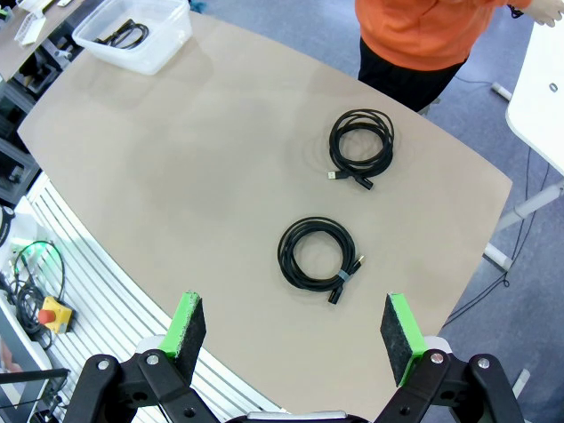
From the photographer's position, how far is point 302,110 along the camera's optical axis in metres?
0.63

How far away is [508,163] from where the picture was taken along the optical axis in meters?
1.44

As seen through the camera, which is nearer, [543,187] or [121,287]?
[121,287]

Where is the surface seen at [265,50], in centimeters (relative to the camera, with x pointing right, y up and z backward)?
(-3.9, 37.8, -69.2)

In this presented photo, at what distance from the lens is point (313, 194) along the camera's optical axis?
0.57 metres

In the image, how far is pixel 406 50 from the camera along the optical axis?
2.058 ft

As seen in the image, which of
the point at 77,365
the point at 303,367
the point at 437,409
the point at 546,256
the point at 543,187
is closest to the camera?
the point at 303,367

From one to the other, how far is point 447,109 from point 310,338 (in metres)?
1.59

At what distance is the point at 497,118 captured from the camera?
152.1cm

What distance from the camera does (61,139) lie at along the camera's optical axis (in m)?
0.70

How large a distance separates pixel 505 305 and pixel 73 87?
192.9 centimetres

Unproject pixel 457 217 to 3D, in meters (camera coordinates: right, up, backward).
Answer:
(0.322, -0.009, -0.533)

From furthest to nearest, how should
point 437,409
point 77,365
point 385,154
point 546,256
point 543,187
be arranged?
1. point 543,187
2. point 546,256
3. point 437,409
4. point 77,365
5. point 385,154

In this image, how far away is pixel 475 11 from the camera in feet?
1.50

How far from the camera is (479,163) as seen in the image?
558 mm

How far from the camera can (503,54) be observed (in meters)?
1.64

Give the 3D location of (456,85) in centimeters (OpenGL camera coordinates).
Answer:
(102.6, 74.6, -161.1)

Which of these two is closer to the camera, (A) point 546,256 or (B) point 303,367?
(B) point 303,367

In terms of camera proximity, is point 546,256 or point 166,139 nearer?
point 166,139

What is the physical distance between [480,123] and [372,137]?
1.36 meters

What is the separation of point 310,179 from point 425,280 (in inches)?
10.74

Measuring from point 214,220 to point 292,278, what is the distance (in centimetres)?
17.8

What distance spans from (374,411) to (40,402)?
91.2cm
